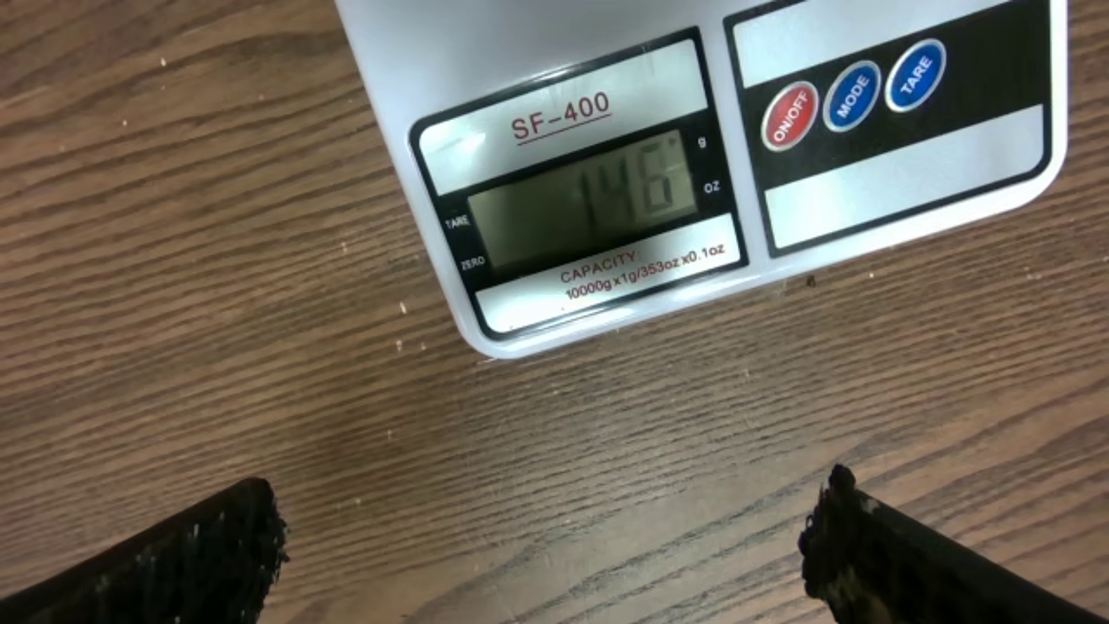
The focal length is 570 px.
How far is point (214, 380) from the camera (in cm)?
16.2
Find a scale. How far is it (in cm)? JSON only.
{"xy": [572, 51], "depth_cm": 12.3}
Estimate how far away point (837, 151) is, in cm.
13.1
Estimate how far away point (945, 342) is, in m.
0.157
